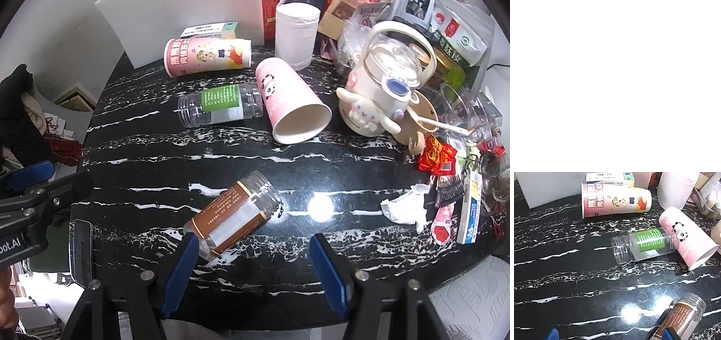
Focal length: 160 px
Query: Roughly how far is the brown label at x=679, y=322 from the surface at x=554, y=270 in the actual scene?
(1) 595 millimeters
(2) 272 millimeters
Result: 2
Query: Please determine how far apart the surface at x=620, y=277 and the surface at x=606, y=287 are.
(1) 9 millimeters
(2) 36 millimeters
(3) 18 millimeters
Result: 2
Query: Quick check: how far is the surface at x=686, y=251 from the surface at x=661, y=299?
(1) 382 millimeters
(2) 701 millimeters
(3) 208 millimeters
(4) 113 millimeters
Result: 4
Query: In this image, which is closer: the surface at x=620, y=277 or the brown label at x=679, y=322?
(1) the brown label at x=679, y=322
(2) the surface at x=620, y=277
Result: 1
